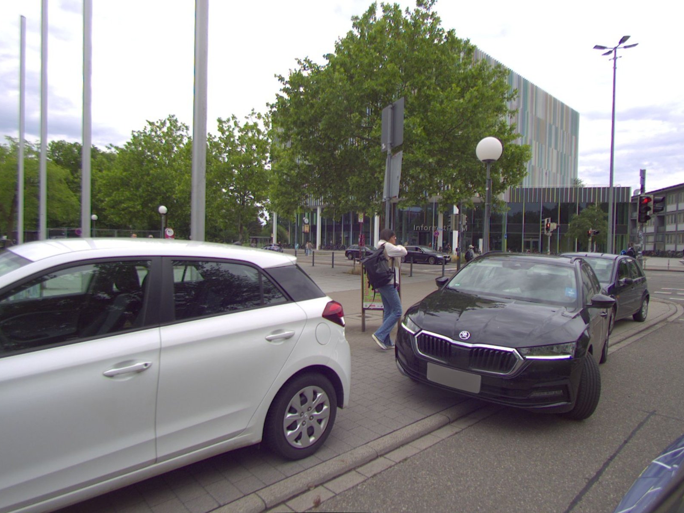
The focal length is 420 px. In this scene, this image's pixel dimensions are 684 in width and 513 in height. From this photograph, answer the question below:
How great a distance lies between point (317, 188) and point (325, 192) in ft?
9.42

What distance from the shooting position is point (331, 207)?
22336 millimetres

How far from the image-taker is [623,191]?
209ft

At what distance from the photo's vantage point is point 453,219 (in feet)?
76.2

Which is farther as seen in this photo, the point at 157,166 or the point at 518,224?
the point at 518,224

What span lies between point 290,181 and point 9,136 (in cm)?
1447

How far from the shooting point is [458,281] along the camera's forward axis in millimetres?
5251

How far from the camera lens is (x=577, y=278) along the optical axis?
4.98 m

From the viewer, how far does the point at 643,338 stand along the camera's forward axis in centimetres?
784

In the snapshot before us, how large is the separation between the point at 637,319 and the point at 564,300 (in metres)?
5.84

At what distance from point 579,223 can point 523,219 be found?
19.6 meters

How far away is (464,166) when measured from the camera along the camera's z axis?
54.2 ft

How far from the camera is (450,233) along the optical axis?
69278mm

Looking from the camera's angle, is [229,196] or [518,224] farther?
[518,224]

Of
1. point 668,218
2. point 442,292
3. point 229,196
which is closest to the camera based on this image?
point 442,292

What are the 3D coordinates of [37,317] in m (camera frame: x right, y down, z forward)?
(-2.27, 0.44, 3.08)

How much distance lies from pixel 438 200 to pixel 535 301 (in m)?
11.3

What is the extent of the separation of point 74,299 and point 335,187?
1552 centimetres

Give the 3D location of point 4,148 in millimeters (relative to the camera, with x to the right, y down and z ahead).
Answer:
(-17079, -5280, 20746)

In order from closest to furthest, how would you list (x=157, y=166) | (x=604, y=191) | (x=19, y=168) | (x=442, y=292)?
(x=442, y=292) < (x=19, y=168) < (x=157, y=166) < (x=604, y=191)

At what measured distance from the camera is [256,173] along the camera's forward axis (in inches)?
1052

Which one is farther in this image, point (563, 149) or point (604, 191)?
point (563, 149)

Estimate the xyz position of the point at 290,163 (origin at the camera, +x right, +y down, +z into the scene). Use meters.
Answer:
(-2.17, -3.75, 17.66)
